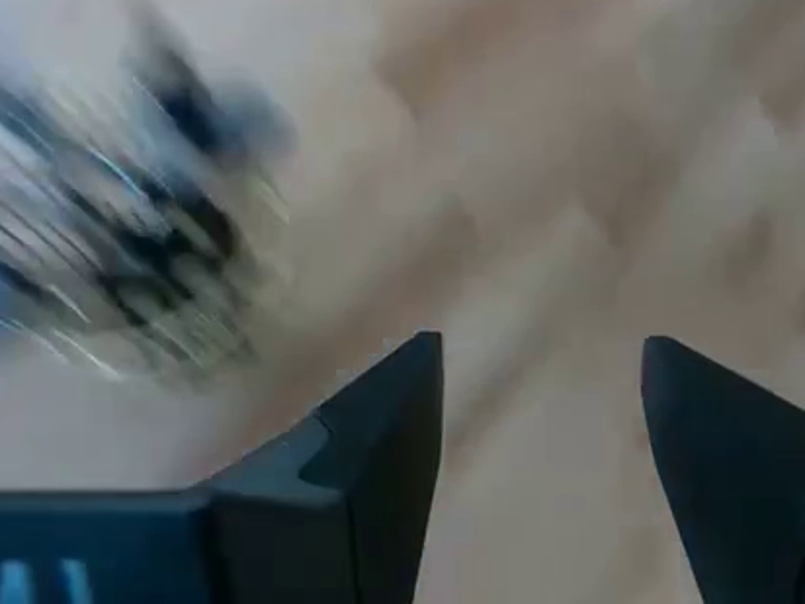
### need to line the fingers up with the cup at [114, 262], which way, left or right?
left

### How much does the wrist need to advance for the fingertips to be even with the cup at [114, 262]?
0.147 metres

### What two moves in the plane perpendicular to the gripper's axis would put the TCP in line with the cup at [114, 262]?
left by 0.169 metres, down by 0.035 metres

